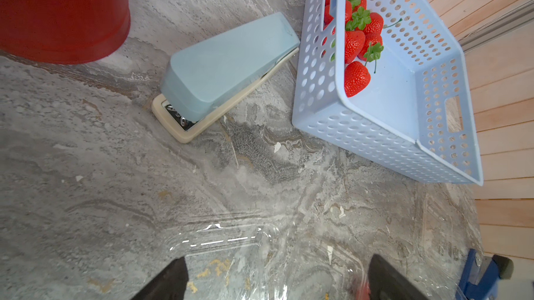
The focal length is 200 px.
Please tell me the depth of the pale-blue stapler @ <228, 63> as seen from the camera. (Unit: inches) 5.2
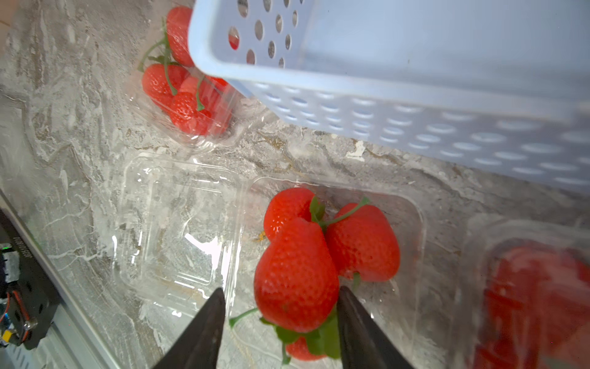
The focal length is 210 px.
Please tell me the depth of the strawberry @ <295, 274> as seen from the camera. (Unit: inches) 3.5
